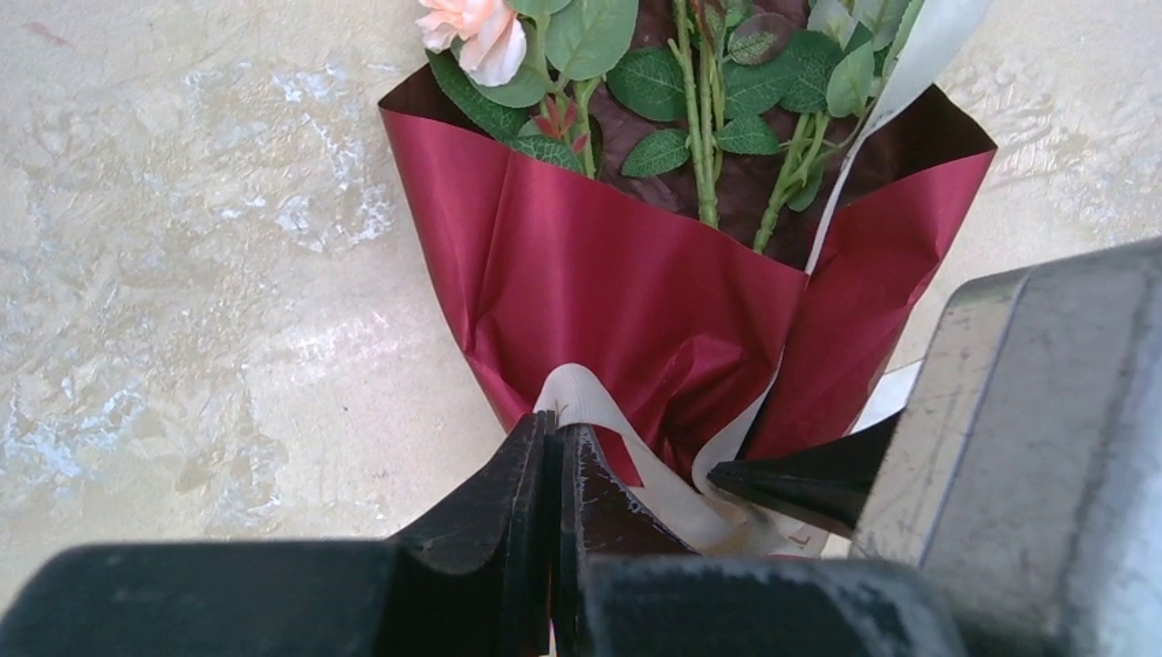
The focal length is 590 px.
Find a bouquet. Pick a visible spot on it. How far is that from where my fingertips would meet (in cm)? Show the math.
Where the fingertips would meet: at (559, 428), depth ≈ 14.8 cm
Bouquet: at (695, 164), depth ≈ 25.4 cm
Forward = object depth − fingertip depth = 25.4 − 14.8 = 10.6 cm
Right of the fingertips ≈ 5.3 cm
Down from the fingertips ≈ -9.6 cm
Distance = √(forward² + right² + down²) = √(10.6² + 5.3² + (-9.6)²) = 15.3 cm
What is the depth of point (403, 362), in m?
0.27
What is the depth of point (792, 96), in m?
0.25
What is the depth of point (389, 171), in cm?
25.2
